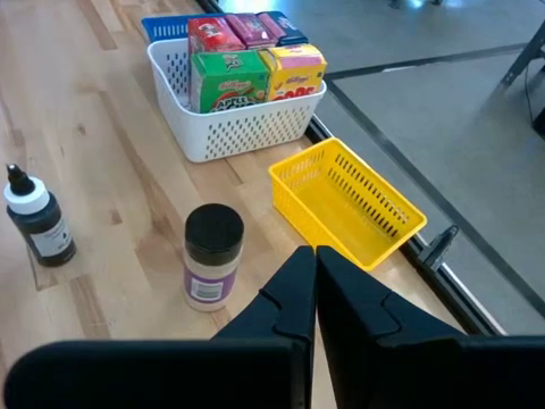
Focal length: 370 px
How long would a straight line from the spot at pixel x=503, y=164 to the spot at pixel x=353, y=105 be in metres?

0.89

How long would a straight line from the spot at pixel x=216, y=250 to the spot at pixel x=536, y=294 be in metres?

1.69

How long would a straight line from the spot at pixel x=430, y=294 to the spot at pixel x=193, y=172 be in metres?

0.31

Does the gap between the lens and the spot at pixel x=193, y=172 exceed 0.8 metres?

nope

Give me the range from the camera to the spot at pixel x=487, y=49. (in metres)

2.89

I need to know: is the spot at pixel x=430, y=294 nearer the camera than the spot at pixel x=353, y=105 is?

yep

